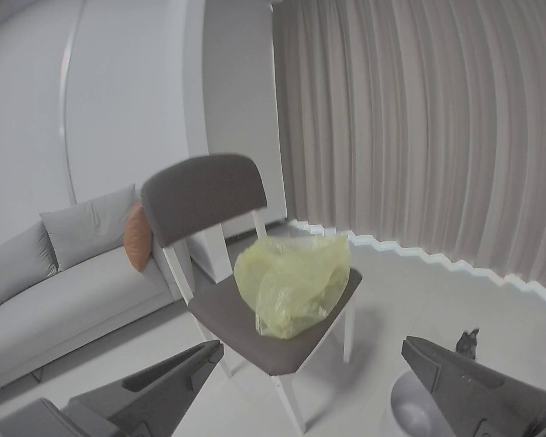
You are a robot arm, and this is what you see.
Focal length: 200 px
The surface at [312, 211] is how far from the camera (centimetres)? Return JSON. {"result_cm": 213.5}
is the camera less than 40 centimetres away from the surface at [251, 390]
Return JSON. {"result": false}
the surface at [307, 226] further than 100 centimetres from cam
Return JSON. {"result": true}
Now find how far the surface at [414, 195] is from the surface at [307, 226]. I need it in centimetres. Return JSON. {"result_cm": 126.2}
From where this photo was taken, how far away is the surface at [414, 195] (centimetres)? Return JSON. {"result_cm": 123.6}
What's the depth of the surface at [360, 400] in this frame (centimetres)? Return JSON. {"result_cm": 45.1}
